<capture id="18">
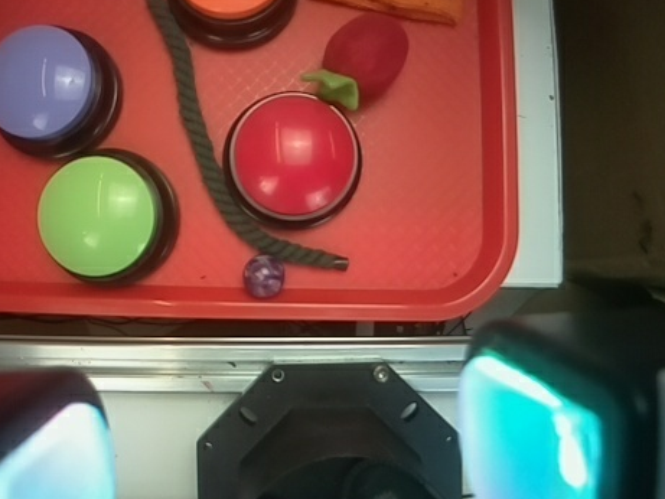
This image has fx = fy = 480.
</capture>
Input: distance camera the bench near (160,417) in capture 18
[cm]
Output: 29.0 centimetres
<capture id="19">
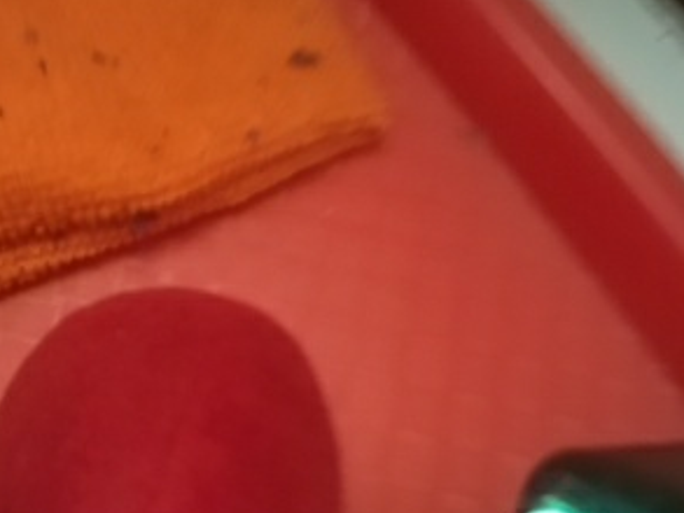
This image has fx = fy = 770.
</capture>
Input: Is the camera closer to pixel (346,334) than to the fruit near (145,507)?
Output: no
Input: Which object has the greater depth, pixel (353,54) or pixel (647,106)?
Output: pixel (647,106)
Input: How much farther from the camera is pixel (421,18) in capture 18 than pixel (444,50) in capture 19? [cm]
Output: 17.0 centimetres
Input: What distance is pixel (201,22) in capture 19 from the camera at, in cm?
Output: 13.6 centimetres
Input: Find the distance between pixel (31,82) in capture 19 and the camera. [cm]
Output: 11.8 centimetres
